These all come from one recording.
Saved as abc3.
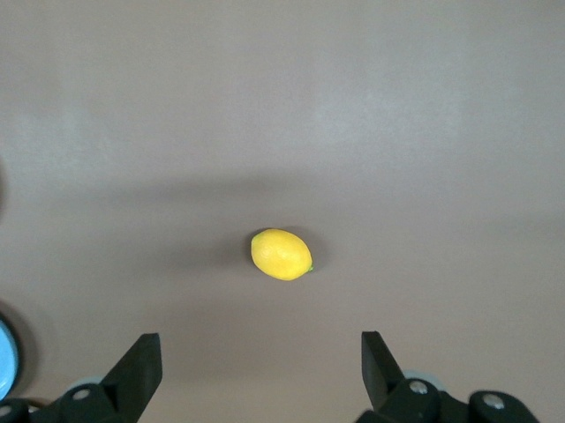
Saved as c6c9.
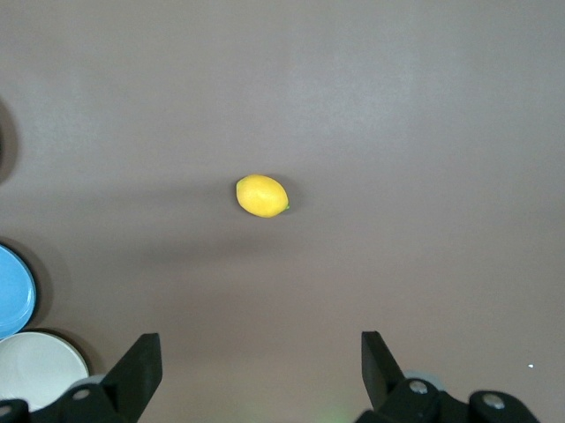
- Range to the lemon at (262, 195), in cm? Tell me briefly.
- Looks like 52.8 cm.
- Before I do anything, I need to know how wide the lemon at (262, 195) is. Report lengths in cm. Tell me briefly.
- About 8.1 cm across.
